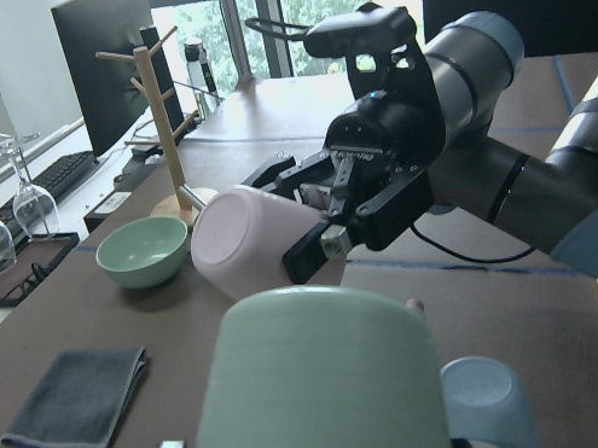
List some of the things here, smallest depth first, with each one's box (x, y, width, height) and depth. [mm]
light blue cup: [441, 356, 98, 92], 361 mm
gray cloth: [1, 348, 145, 100], 623 mm
green bowl: [95, 216, 93, 73], 853 mm
wooden mug rack: [95, 27, 121, 200], 962 mm

